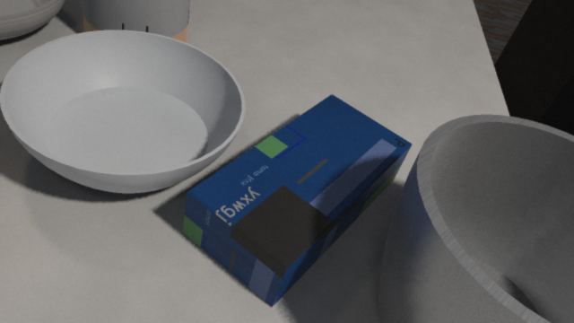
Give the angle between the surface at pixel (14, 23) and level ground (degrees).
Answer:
80
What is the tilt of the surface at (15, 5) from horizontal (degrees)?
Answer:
0
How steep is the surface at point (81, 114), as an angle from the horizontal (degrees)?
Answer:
0
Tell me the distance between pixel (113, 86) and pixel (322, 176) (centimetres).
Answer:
13.5
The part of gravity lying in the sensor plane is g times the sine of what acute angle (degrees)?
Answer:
48
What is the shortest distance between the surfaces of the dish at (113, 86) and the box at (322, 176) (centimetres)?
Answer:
0.6
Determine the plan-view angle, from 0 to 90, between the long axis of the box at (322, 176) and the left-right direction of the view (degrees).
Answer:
52
